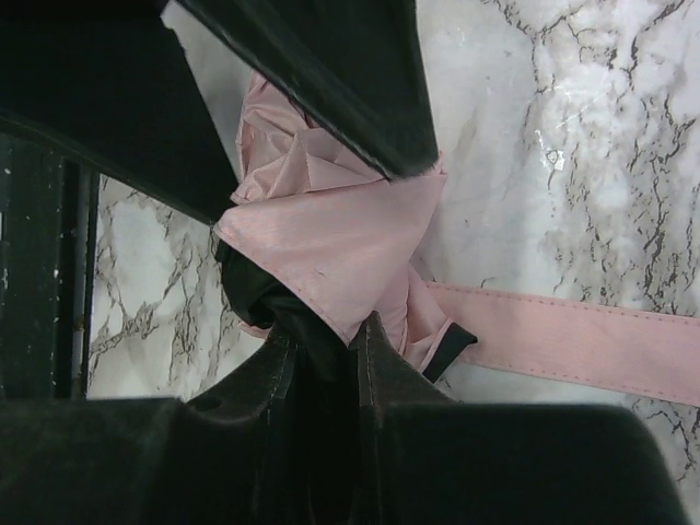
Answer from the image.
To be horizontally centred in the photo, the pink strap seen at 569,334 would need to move left.
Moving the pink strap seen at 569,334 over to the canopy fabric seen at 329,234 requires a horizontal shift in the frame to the left.
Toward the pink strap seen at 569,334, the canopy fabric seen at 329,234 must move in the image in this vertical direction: down.
